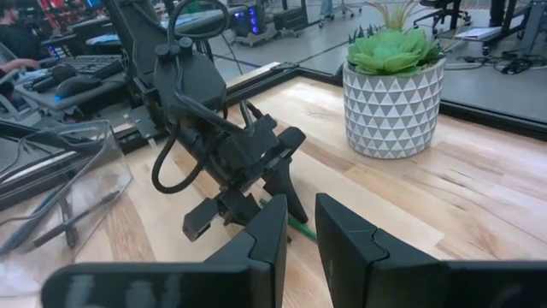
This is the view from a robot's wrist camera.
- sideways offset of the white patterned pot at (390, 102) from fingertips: 5.3 in right
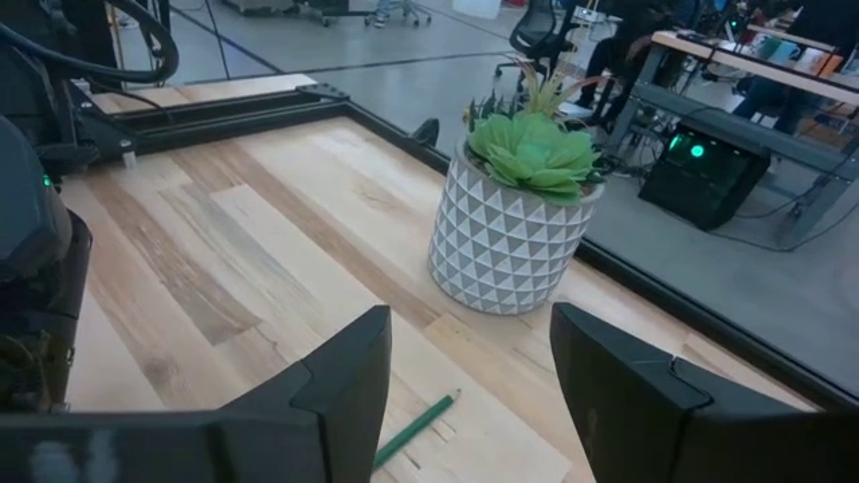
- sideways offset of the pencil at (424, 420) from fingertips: 0.6 in left
